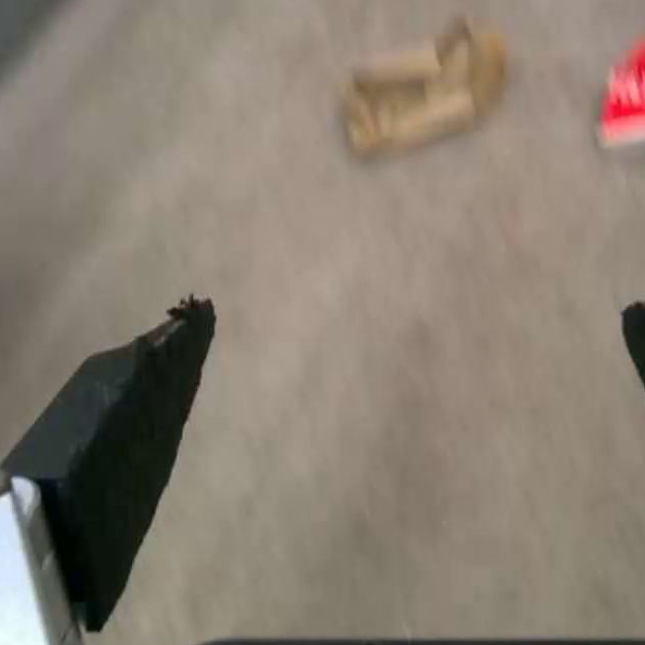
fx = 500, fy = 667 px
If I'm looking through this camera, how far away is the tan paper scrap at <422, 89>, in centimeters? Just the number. 50.6
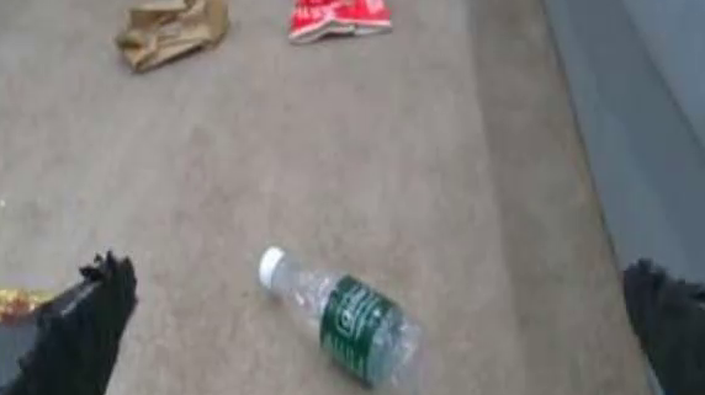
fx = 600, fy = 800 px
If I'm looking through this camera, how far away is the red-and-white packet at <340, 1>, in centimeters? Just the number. 98.0
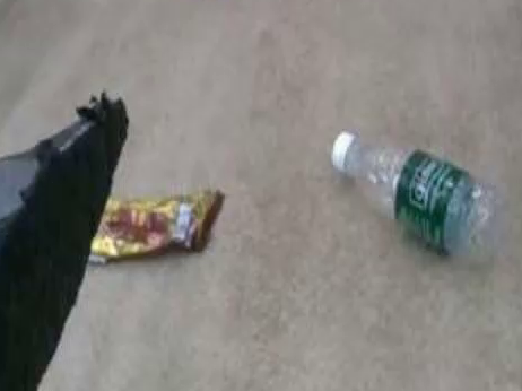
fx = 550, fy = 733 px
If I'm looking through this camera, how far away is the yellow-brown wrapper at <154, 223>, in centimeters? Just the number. 62.5
